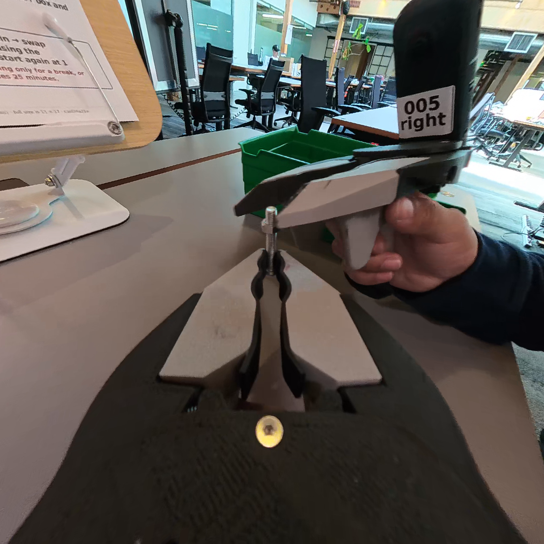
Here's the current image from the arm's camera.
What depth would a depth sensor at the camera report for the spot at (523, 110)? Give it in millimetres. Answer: 4354 millimetres
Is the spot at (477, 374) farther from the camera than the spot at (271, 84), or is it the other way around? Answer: the spot at (271, 84)
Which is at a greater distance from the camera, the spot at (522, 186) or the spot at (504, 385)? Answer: the spot at (522, 186)
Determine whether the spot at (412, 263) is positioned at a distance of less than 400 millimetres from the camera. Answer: yes
